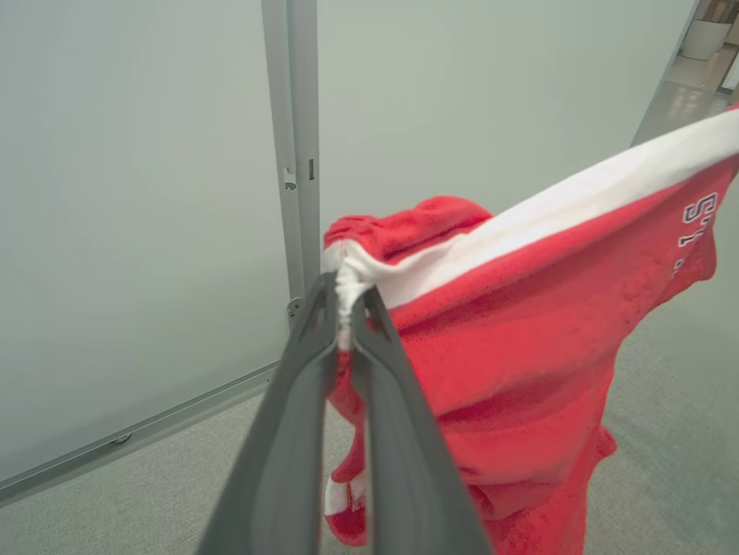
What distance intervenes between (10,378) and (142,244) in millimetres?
281

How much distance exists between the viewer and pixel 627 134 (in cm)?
103.4

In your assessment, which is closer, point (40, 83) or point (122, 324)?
point (40, 83)

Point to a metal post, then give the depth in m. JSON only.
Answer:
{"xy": [293, 146], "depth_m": 0.529}

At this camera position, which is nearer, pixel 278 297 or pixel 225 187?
pixel 225 187

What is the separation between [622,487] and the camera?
1.223 feet

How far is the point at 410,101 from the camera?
59.9cm

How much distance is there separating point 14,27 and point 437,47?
20.73 inches

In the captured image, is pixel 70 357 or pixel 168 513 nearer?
pixel 168 513

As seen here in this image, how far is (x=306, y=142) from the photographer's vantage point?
537 millimetres

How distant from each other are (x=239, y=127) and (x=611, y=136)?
3.157 feet

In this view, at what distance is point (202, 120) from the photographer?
437 millimetres

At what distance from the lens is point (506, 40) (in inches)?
25.02

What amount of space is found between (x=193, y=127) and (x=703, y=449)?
2.223 feet

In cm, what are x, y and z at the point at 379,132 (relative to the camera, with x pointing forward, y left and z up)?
(60.1, -1.6, 23.4)

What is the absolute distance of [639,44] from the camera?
85.1 centimetres

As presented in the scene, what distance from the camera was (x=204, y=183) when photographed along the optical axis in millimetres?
481

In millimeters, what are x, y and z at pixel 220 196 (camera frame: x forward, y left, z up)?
(505, 209, 114)
